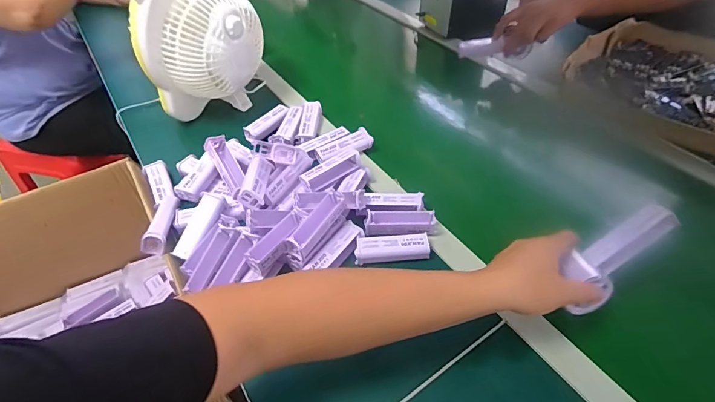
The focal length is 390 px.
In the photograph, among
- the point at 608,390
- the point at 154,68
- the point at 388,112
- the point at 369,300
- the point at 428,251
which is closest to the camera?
the point at 369,300

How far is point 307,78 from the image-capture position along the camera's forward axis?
1.900 m

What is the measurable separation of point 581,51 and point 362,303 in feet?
2.586

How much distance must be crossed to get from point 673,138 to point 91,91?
1409mm

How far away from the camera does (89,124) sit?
45.23 inches

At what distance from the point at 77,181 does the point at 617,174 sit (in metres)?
1.671

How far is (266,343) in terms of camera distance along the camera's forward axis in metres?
0.325

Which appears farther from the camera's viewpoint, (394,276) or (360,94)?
(360,94)

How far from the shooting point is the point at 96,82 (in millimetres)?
1199

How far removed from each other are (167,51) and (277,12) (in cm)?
127.4

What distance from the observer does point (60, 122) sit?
1124mm

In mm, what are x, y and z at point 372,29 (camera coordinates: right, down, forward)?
(66, -758, 1732)

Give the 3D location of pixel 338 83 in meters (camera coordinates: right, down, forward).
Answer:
(-0.091, -0.557, 1.858)

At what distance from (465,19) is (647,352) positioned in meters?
0.825

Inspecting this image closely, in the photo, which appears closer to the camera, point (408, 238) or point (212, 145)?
point (408, 238)

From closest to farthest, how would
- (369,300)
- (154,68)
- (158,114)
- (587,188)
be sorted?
(369,300) → (154,68) → (158,114) → (587,188)

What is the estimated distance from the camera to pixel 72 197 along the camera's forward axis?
67.3 centimetres

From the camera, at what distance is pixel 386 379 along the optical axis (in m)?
0.450

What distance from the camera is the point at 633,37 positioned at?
89.0 cm

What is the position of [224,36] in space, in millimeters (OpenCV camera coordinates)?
(-228, -283, 670)

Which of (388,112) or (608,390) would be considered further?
(388,112)

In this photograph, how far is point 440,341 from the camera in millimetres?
470

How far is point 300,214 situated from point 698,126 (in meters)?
0.673
